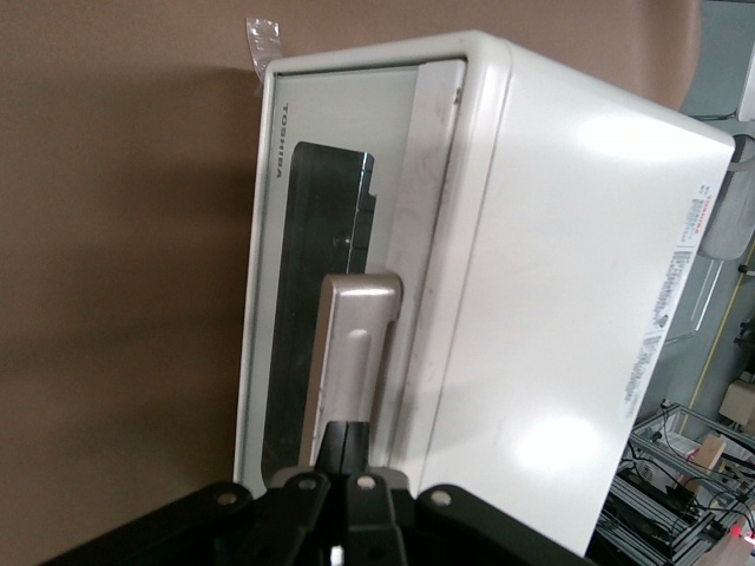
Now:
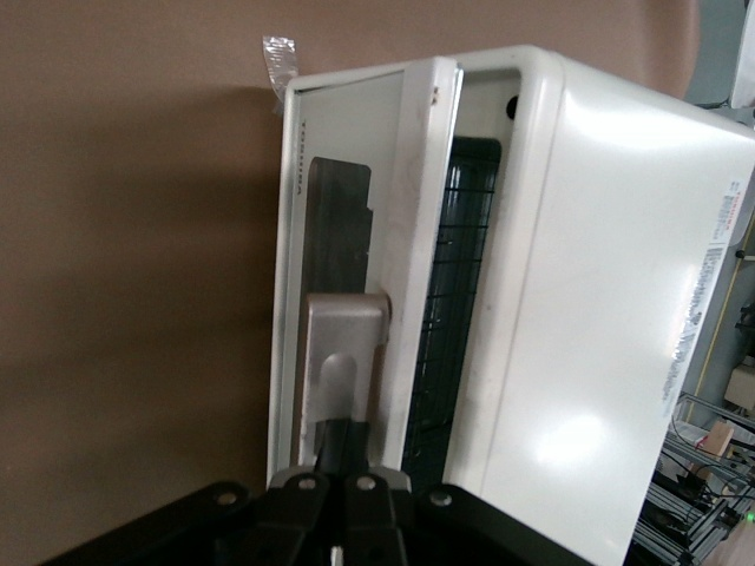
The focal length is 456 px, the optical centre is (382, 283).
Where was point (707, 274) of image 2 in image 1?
[674, 276]
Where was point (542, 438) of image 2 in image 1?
[488, 428]
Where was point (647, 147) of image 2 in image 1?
[605, 143]
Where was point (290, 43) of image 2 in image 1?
[275, 25]
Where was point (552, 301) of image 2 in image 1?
[499, 290]
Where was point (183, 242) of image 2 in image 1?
[157, 219]
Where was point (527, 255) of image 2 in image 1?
[471, 242]
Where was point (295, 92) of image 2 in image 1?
[274, 75]
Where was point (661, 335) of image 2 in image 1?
[622, 335]
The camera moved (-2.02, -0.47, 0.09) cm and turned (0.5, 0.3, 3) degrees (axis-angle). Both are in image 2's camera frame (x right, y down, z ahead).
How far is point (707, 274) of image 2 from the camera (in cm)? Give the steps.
Same point in image 1: (674, 276)
Lens distortion: small
Corrected for the turn = (674, 276) rotated by (-0.5, -0.3, -3) degrees = (670, 265)
Parallax in x = 670 - 707 = -37 px
Pixels from centre = 670 - 382 = 288 px
Depth = (focal length * move right - pixels from centre * move ahead) / parallax = (456 * (-2.02) - 288 * 0.09) / (-37) = (-921.12 - 25.92) / (-37) = -947.04 / (-37) = 25.6 cm
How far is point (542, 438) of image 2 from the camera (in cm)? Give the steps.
Same point in image 1: (488, 428)
Lens distortion: small
Corrected for the turn = (488, 428) rotated by (-0.5, -0.3, -3) degrees = (493, 427)
Parallax in x = 493 - 542 = -49 px
Pixels from centre = 493 - 382 = 111 px
Depth = (focal length * move right - pixels from centre * move ahead) / parallax = (456 * (-2.02) - 111 * 0.09) / (-49) = (-921.12 - 9.99) / (-49) = -931.11 / (-49) = 19.0 cm
